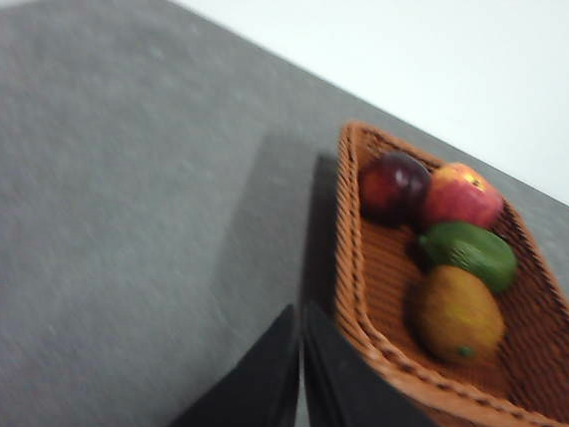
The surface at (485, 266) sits 34.4 centimetres from the camera.
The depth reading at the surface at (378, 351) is 21.1 centimetres.
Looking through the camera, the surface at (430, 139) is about 72.1 centimetres away.
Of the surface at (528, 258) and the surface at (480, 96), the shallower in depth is the surface at (528, 258).
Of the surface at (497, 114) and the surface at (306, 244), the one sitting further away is the surface at (497, 114).
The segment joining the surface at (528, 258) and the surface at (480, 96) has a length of 39.5 centimetres.
